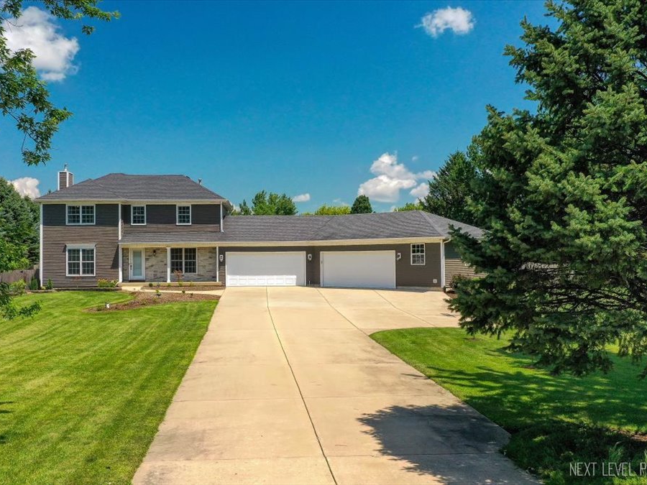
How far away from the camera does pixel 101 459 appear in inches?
207

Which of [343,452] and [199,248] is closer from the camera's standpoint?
[343,452]

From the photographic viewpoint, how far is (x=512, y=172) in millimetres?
5244

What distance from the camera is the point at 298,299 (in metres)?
22.0

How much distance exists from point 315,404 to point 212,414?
1.68 metres

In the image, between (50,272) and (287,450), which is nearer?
(287,450)

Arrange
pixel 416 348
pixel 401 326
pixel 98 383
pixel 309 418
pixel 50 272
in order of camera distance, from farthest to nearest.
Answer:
pixel 50 272
pixel 401 326
pixel 416 348
pixel 98 383
pixel 309 418

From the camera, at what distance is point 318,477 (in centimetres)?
506

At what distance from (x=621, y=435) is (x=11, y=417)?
8635 mm

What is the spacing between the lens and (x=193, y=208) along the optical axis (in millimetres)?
28631

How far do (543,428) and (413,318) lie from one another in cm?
1113

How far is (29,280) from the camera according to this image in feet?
84.8

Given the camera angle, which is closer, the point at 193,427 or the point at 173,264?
the point at 193,427

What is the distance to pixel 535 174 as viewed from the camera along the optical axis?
486 centimetres

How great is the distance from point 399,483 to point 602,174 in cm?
367

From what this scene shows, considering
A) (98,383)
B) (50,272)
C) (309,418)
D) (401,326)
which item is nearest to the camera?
(309,418)

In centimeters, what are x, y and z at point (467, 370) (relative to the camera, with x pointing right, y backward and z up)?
(306, -1025, -274)

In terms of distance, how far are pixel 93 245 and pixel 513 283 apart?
26599mm

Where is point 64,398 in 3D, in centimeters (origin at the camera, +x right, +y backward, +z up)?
(-454, -775, -273)

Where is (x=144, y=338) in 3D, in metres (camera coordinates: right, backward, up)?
(-5.32, -13.31, -2.85)

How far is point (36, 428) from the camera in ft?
20.7

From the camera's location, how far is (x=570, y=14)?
17.1 feet

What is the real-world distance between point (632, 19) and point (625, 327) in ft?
10.0
